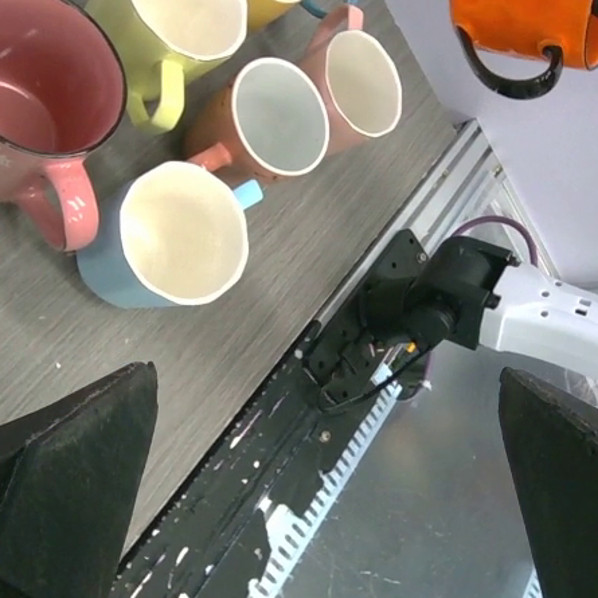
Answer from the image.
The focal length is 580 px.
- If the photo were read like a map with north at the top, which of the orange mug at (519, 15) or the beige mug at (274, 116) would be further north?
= the orange mug
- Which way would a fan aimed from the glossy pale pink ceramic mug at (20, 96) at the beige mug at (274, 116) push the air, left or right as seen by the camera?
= right
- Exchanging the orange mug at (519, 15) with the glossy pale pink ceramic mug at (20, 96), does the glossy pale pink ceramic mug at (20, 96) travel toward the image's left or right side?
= right
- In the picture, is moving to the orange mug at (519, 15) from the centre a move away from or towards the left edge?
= away from
